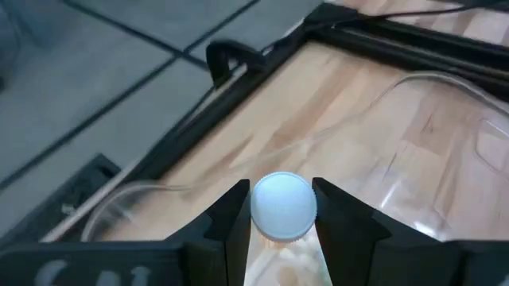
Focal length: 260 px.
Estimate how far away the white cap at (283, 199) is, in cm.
10.0
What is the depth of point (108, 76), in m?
1.809
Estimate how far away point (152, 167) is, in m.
0.278
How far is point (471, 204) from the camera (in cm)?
22.5
